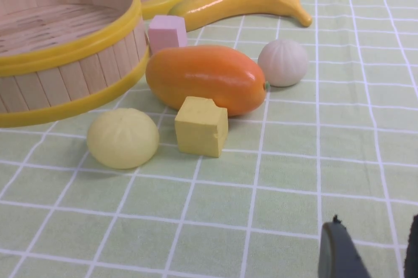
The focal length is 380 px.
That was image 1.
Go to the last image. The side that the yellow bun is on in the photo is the left.
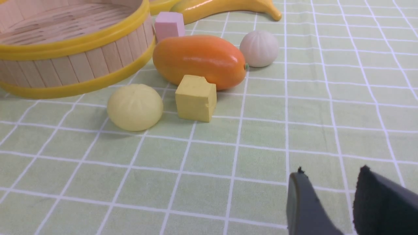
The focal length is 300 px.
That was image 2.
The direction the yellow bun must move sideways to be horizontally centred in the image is right.
